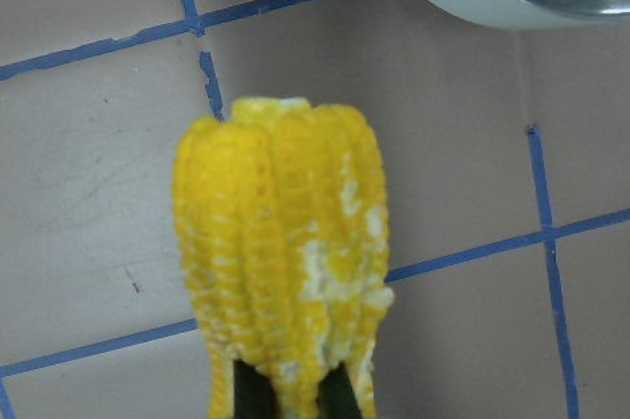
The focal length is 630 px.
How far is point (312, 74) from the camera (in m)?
0.480
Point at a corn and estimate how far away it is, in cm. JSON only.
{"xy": [278, 187], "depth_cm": 13.2}
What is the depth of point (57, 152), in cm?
48.7
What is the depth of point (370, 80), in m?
0.482
